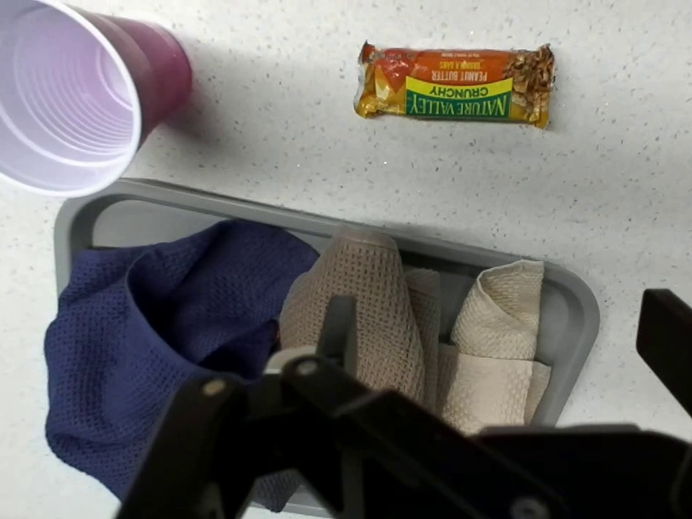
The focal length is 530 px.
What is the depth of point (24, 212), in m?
0.387
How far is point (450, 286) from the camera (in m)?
0.413
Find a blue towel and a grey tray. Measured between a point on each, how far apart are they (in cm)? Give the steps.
Blue towel: at (171, 305), depth ≈ 38.9 cm
Grey tray: at (145, 211), depth ≈ 38.5 cm
Gap in the image plane ≈ 7.1 cm
Depth gap = 38.9 - 38.5 = 0.4 cm
Straight-line distance = √(gap in the image plane² + depth gap²) = √(7.1² + 0.4²) = 7.1 cm
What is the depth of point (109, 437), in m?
0.362
